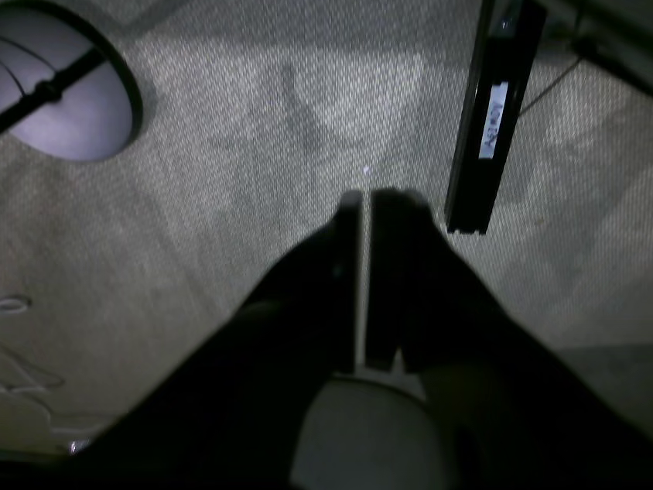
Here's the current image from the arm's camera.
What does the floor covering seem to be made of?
It seems to be made of woven fabric.
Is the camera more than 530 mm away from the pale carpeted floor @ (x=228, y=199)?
Yes
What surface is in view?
It is a greyish, textured floor that looks carpeted.
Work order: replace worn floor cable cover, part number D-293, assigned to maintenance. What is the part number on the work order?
The part number is D-293.
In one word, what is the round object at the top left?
Lampshade
